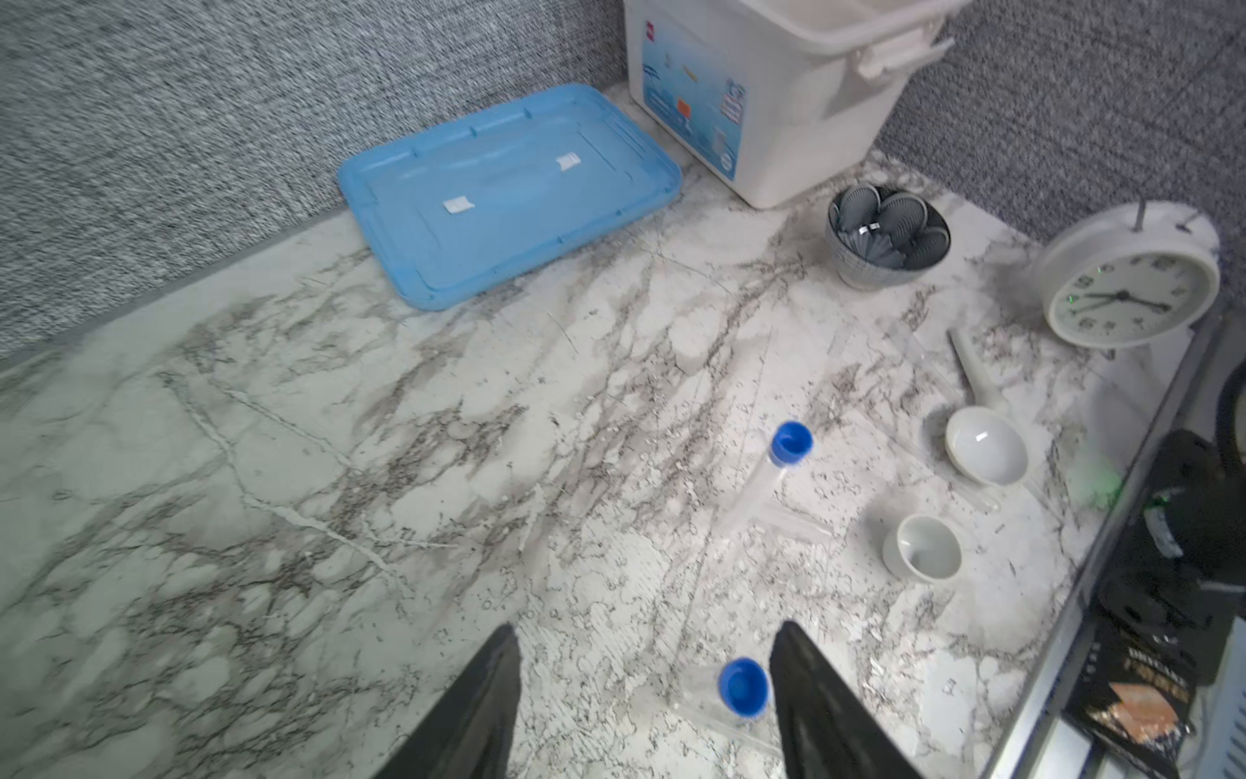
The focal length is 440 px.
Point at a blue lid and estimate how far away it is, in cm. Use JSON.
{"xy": [477, 198], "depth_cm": 48.5}
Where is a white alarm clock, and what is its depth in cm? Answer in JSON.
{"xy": [1126, 274], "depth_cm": 36.4}
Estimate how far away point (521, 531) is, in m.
0.324
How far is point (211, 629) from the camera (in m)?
0.287
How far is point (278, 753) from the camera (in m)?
0.258
